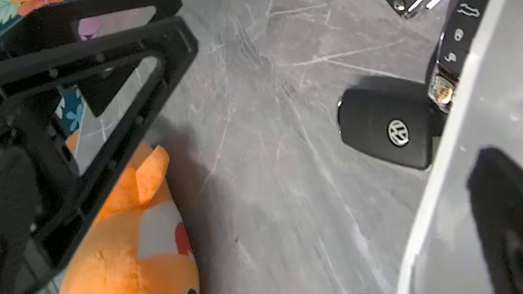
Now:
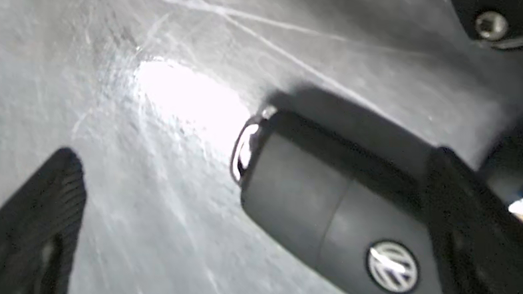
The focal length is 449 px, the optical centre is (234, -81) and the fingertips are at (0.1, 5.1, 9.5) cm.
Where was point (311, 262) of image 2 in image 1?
[369, 151]
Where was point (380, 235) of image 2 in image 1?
[390, 118]
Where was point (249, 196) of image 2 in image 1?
[342, 133]
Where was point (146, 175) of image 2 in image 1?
[311, 161]
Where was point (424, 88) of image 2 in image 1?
[406, 55]
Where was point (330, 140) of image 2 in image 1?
[368, 91]
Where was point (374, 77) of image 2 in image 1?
[388, 60]
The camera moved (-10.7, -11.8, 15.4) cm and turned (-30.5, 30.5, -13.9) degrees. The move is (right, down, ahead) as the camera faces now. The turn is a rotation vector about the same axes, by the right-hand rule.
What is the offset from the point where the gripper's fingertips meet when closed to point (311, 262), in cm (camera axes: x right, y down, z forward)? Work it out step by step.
In image 1: (369, 151)
Lens distortion: small
Without the rotation = (369, 151) rotated by (30.5, -30.5, 13.9) degrees = (93, -114)
Disparity in y = -114 − 262 = -376 px
Pixels from centre = -114 − (-81) = -33 px
Depth = (focal length × move down − pixels from centre × move ahead) / disparity = (449 × (-11.8) − (-33) × 15.4) / (-376) = (-5298.2 − (-508.2)) / (-376) = -4790 / (-376) = 12.7 cm
Right of the camera ≈ 2.1 cm
Down from the camera ≈ 9.1 cm
Offset = (right, down, depth) − fingertips = (2.1, 9.1, 12.7) − (0.1, 5.1, 9.5) = (2.0, 4.0, 3.2) cm
Is that point where the fingertips would close? no
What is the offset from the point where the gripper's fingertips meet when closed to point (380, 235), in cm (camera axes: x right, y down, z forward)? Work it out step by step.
In image 1: (390, 118)
Lens distortion: small
Without the rotation = (390, 118) rotated by (30.5, -30.5, 13.9) degrees = (119, -138)
Disparity in y = -138 − 235 = -373 px
Pixels from centre = -138 − (-81) = -57 px
Depth = (focal length × move down − pixels from centre × move ahead) / disparity = (449 × (-11.8) − (-57) × 15.4) / (-373) = (-5298.2 − (-877.8)) / (-373) = -4420.4 / (-373) = 11.9 cm
Right of the camera ≈ 3.8 cm
Down from the camera ≈ 7.9 cm
Offset = (right, down, depth) − fingertips = (3.8, 7.9, 11.9) − (0.1, 5.1, 9.5) = (3.7, 2.8, 2.4) cm
Is that point where the fingertips would close? no
